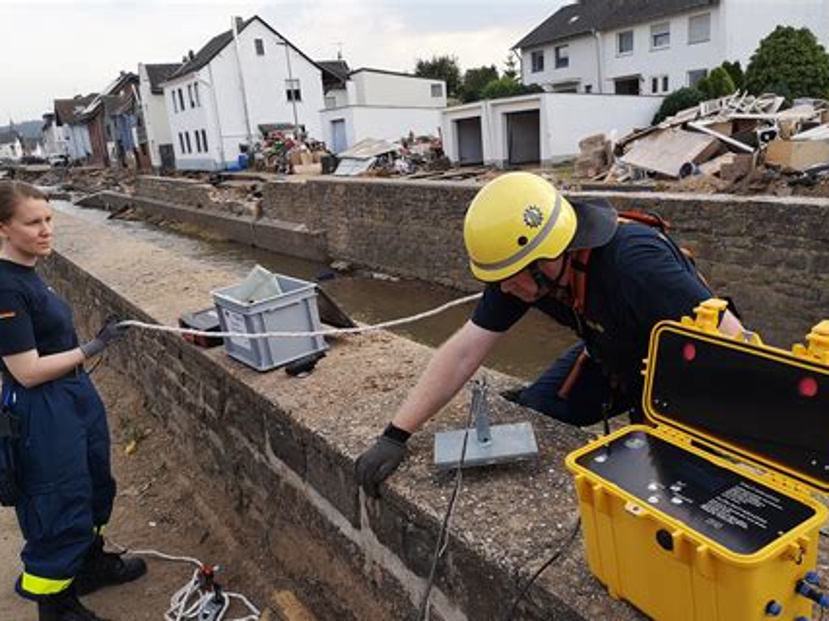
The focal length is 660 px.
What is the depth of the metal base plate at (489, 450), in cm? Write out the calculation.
Endpoints: (434, 452), (537, 440)
Physical size ≈ 37.3 cm
Apparent size = √((537 - 434)² + (452 - 440)²) = 104 px
Depth = focal length · physical size / apparent size = 660 · 37.3 / 104 = 236.7 cm
